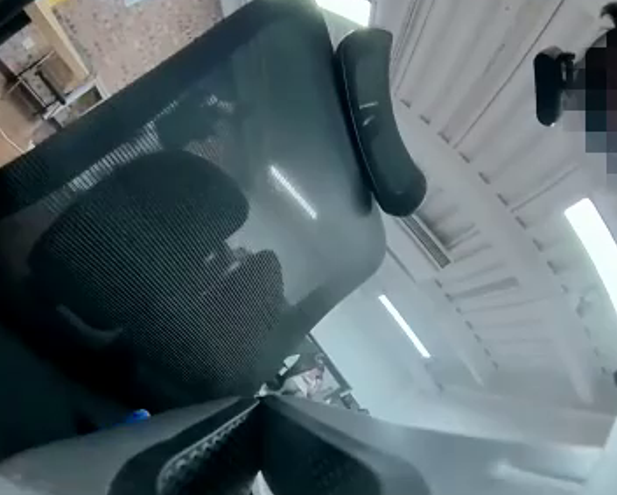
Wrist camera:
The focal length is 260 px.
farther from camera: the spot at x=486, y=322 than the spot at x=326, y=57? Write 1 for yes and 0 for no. 1
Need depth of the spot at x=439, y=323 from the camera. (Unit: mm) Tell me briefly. 3305 millimetres from the camera.
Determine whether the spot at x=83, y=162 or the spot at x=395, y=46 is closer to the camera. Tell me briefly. Going with the spot at x=83, y=162.
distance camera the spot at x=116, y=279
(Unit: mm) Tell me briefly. The depth is 205 millimetres.
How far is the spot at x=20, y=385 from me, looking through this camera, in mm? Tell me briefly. 144 millimetres, roughly.
